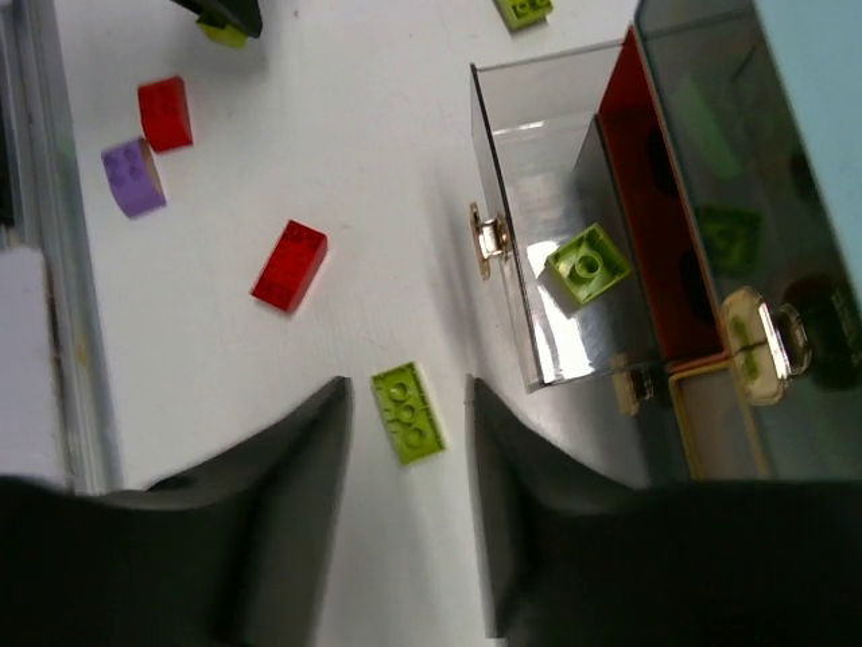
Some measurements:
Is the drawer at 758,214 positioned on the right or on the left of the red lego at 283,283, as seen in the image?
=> right
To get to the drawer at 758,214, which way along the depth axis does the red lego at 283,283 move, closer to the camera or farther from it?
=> closer
